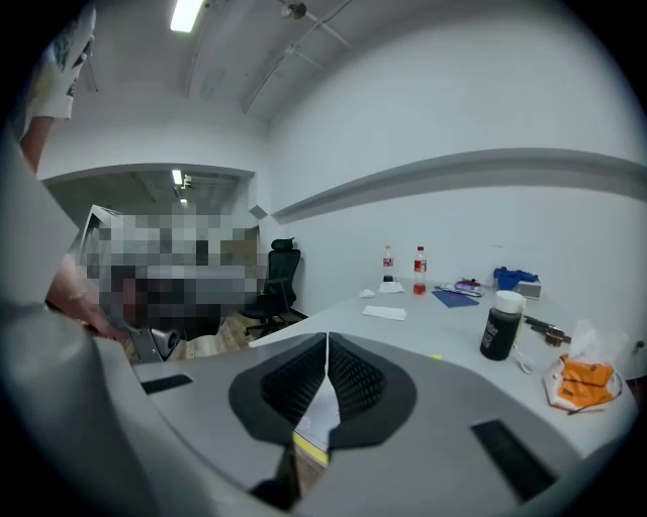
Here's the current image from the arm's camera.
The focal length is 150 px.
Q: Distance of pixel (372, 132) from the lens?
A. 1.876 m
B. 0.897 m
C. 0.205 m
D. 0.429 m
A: B
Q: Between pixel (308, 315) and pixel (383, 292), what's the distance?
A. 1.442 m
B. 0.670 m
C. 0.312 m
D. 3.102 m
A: A
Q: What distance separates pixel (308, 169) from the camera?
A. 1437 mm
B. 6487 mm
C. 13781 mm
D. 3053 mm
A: A
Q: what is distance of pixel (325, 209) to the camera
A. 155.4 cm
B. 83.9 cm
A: A
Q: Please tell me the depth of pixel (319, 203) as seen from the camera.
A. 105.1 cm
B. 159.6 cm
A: B
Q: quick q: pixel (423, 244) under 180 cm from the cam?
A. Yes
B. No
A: A
